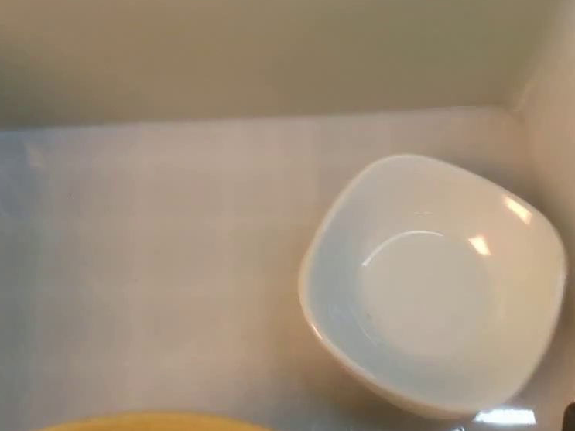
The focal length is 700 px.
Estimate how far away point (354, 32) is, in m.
0.369
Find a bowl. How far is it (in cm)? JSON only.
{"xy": [435, 271], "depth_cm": 37.2}
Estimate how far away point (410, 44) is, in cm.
38.3
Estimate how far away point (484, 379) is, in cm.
34.2
